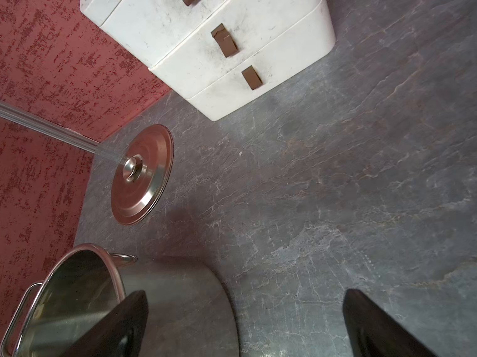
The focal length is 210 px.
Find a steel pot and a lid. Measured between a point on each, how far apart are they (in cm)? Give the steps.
Steel pot: at (190, 336), depth: about 22.2 cm
Lid: at (142, 172), depth: about 53.5 cm
Gap in the image plane: about 26.5 cm
Depth gap = 53.5 - 22.2 = 31.3 cm
Distance = sqrt(gap in the image plane^2 + depth gap^2) = sqrt(26.5^2 + 31.3^2) = 41.0 cm
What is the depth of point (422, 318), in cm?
19.9
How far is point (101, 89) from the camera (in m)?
0.631
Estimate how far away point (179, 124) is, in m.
0.532
